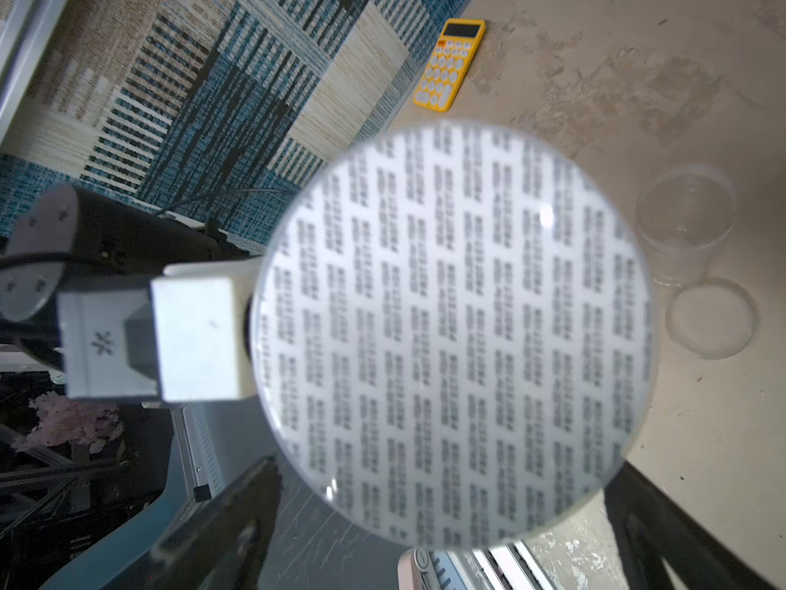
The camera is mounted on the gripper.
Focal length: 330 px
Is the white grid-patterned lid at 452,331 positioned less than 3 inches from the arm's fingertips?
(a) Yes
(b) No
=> a
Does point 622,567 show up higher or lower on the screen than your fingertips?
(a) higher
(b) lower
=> b
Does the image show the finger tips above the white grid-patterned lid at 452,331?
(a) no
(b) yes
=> a
